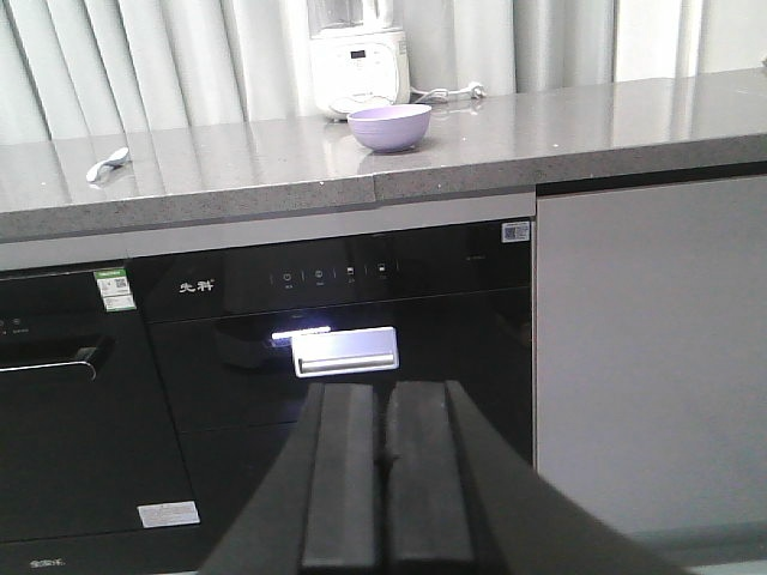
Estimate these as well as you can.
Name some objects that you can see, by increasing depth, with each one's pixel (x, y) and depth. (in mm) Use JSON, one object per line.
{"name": "purple bowl", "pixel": [398, 127], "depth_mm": 888}
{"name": "black built-in appliance", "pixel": [144, 465], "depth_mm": 1011}
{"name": "white spoon", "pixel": [120, 157], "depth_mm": 1035}
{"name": "white blender", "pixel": [358, 49], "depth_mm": 1184}
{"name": "white power cord", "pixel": [475, 90], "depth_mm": 1371}

